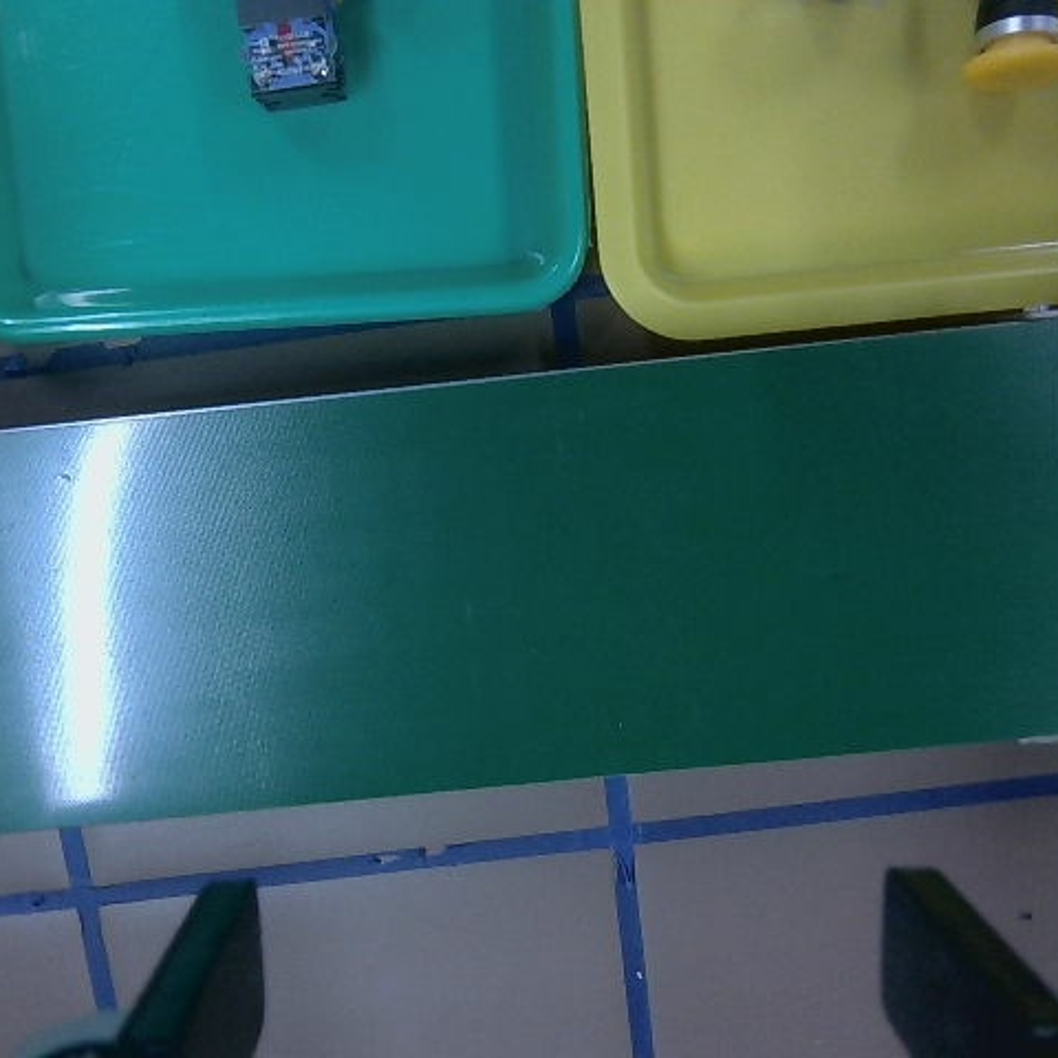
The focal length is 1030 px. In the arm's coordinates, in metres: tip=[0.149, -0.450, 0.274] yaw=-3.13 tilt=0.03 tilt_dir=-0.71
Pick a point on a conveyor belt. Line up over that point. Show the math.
Conveyor belt: pixel (486, 594)
Spot straight below the gripper: (538, 636)
Offset right in the picture ≈ -0.019 m
Offset up in the picture ≈ 0.016 m
Picture right, in the arm's axes = (cos(yaw), sin(yaw)) = (cos(-3.13), sin(-3.13)) = (-1.000, -0.012)
Picture up, in the arm's axes = (-sin(yaw), cos(yaw)) = (0.012, -1.000)
Move = offset right · picture right + offset up · picture up = -0.019 · (-1.000, -0.012) + 0.016 · (0.012, -1.000) = (0.019, -0.016) m
New position = tip + move = (0.149, -0.450) + (0.019, -0.016) = (0.168, -0.466) m
Distance to move = √(0.019² + (-0.016)²) = 0.025 m
Lined up to begin with (within 0.02 m)? 0.025 ≥ 0.02, so no
